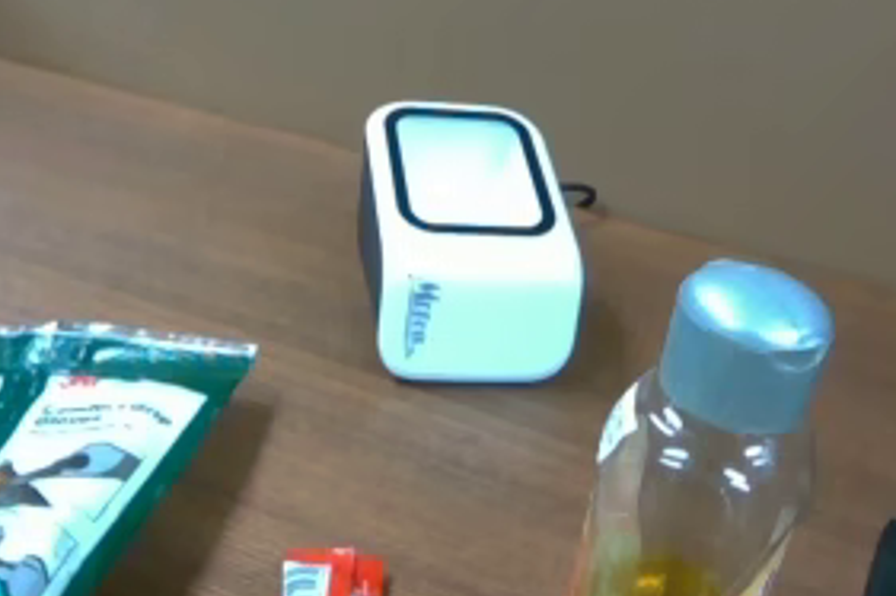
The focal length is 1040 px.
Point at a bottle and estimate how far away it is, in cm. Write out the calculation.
Location: (706, 450)
Opposite edges: (595, 503), (781, 548)
Span in the image = sqrt((781 - 595)^2 + (548 - 503)^2) = 191 px
True span: about 3.8 cm
Distance = focal length * true span / span in the image = 1040 * 3.8 / 191 = 20.7 cm
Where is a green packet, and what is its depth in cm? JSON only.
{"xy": [4, 460], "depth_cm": 34.3}
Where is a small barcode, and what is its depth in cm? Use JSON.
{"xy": [307, 575], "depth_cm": 33.0}
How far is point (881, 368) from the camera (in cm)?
50.7
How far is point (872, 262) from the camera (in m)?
0.591
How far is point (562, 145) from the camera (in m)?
0.634
